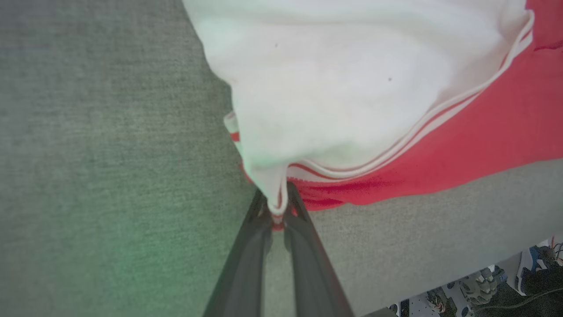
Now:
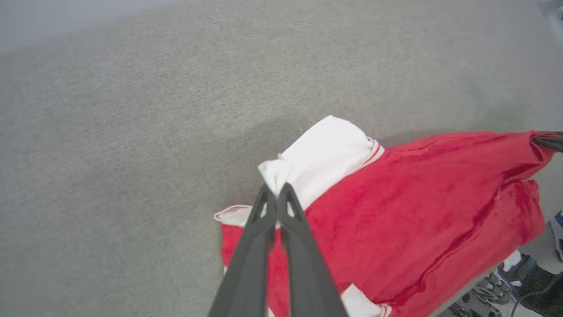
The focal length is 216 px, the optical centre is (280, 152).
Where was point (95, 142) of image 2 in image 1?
out of view
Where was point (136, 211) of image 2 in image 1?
out of view
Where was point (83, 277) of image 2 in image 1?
out of view
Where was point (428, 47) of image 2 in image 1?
out of view
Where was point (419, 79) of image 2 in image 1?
out of view
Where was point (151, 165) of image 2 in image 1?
out of view
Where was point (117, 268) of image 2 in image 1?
out of view
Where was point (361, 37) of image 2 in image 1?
out of view
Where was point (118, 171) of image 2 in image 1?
out of view
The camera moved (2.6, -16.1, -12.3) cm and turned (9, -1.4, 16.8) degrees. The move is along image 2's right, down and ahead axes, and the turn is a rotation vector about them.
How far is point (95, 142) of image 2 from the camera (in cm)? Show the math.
Same point in image 1: out of view, so can't triangulate
Depth ≈ 20.8 cm
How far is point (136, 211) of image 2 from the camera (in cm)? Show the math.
Same point in image 1: out of view, so can't triangulate
Depth ≈ 20.1 cm
